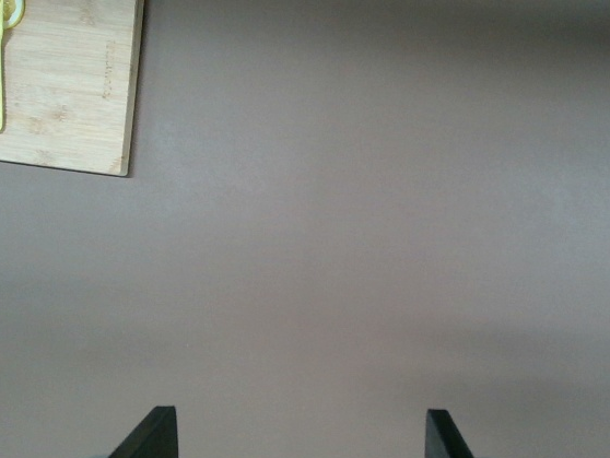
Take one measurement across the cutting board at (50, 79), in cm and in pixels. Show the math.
Actual size ≈ 16.1 cm
Endpoints: (4, 75), (135, 88)
Size in the image = √((135 − 4)² + (88 − 75)²) = 132 px
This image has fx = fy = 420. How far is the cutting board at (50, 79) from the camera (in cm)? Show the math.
Distance from the camera = focal length × actual size / size in the image = 420 × 16.1 / 132 = 51.2 cm
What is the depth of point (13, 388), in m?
0.56
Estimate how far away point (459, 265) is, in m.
0.52
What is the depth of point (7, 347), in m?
0.55
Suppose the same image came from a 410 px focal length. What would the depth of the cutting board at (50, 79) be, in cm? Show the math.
Distance from the camera = focal length × actual size / size in the image = 410 × 16.1 / 132 = 50.0 cm
